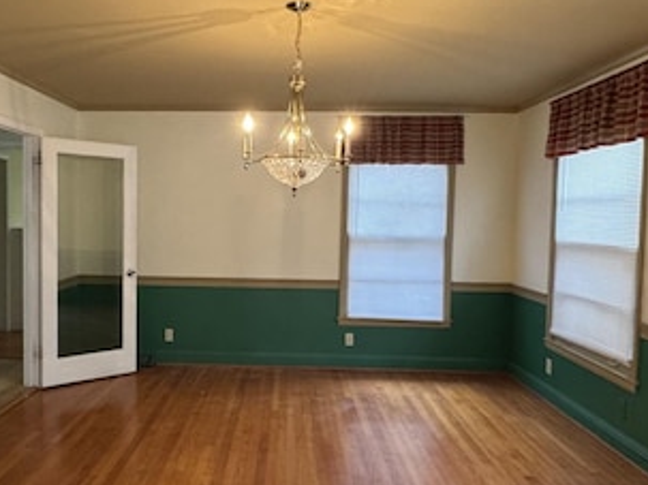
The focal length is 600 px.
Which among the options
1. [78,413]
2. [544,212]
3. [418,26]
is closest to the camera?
[418,26]

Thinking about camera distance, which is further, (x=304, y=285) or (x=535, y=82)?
(x=304, y=285)

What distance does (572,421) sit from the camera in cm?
435

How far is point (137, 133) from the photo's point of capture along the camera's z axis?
17.8 feet

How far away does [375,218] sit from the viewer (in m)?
5.55

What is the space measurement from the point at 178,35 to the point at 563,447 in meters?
3.35

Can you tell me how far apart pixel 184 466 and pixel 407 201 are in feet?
10.5

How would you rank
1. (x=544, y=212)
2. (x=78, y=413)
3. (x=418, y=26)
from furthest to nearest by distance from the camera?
(x=544, y=212) → (x=78, y=413) → (x=418, y=26)

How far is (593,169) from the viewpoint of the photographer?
14.0 ft

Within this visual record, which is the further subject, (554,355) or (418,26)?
(554,355)

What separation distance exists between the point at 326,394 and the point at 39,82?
10.7ft

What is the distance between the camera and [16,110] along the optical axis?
4.10 meters

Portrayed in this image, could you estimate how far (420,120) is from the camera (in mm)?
5443

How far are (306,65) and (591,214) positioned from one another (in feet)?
7.12

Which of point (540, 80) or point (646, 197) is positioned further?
point (540, 80)

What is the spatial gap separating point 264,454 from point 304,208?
8.42 feet

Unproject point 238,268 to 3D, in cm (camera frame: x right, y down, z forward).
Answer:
(-82, 24, 553)

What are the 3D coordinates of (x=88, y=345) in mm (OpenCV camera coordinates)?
(-2008, 865, 4892)

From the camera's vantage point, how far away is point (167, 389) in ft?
15.4

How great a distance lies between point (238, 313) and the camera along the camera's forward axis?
5.53m

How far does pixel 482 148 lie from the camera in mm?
5543

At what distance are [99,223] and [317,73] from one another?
2.24m

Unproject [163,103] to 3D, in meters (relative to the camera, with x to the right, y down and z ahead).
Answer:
(-1.45, -1.24, 5.23)
